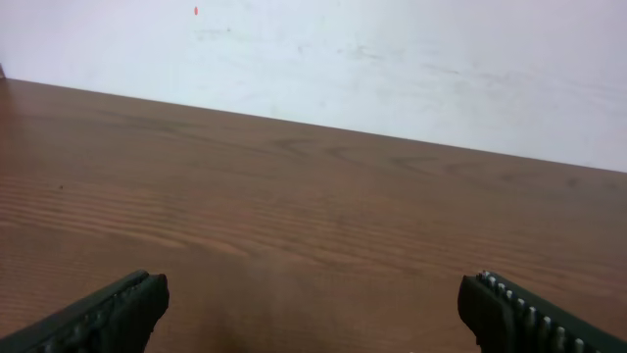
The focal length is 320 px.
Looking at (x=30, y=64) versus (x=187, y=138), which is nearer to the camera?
(x=187, y=138)

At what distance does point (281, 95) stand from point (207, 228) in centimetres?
32.8

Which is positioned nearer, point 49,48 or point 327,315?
point 327,315

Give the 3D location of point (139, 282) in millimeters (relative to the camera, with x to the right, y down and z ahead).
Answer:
(-46, 28, 82)

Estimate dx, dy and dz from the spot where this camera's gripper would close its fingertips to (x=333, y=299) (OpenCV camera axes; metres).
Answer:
(0.017, 0.078, 0.196)

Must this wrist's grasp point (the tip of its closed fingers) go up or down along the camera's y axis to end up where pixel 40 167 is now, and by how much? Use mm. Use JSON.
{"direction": "up", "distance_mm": 46}

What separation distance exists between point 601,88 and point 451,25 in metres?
0.318

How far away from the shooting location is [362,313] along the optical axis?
0.928 ft

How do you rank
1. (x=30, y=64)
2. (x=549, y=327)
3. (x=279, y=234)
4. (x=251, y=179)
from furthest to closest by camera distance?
(x=30, y=64), (x=251, y=179), (x=279, y=234), (x=549, y=327)

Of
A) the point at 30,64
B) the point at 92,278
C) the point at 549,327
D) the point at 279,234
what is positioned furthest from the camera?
the point at 30,64

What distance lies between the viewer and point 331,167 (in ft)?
1.612

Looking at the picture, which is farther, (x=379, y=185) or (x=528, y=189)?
(x=528, y=189)

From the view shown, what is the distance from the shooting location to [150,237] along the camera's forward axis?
31.7cm

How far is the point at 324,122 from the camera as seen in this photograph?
24.22 inches

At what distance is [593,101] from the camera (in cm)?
59.2

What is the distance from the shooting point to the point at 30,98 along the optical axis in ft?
1.720

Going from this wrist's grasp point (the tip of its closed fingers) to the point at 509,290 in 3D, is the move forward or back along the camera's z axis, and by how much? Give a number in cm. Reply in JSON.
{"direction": "back", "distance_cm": 1.8}

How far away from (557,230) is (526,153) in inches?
10.12

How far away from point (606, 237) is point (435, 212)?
0.831ft

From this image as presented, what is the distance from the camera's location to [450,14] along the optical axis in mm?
517

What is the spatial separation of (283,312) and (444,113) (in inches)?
19.33

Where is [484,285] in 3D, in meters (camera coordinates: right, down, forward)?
(0.044, 0.028, 0.082)

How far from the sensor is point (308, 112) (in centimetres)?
60.6

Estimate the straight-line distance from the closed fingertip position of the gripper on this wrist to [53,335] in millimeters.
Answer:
60

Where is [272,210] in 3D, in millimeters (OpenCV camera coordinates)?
(-52, 40, 383)

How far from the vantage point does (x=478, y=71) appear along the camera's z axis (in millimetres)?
563

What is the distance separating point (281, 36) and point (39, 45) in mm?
426
